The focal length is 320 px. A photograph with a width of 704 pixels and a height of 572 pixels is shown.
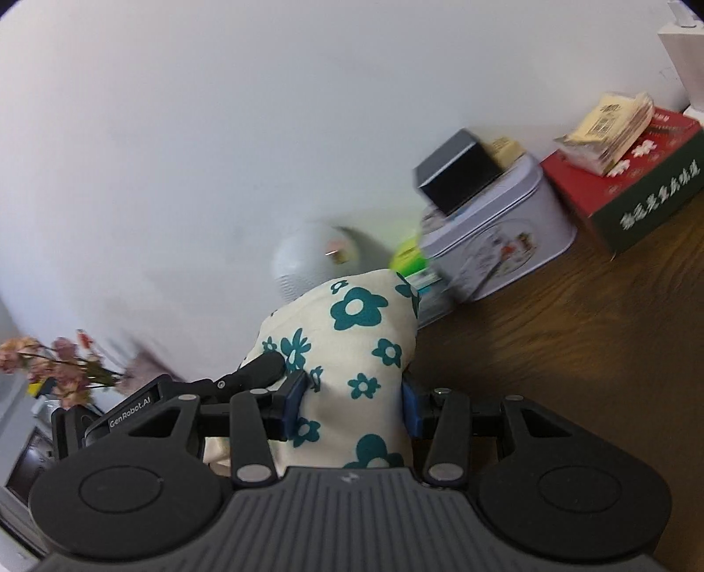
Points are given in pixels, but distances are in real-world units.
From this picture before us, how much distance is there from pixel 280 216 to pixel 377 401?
25.6 centimetres

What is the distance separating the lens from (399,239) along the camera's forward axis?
30.4 centimetres

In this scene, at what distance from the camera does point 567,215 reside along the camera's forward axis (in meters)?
0.18

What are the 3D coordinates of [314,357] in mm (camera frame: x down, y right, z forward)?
(26, -15, 140)

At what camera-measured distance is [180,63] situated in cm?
23.5

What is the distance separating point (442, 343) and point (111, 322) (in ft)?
2.69

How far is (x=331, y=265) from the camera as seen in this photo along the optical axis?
274 mm

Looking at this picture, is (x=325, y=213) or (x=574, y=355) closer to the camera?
(x=574, y=355)

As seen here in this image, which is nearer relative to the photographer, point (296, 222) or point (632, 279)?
point (632, 279)

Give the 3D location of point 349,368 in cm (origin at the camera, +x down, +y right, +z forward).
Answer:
(2.8, 0.0, 12.7)

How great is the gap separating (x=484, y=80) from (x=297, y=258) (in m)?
0.21

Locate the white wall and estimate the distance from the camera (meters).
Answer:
[176,132], 0.292 meters

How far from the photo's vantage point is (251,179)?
31.0cm

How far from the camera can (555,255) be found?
18.6cm

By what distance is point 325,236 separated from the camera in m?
0.29

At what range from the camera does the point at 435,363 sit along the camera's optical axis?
0.737 ft

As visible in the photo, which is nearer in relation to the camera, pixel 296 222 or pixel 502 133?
pixel 502 133

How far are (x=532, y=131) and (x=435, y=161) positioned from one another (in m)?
0.09
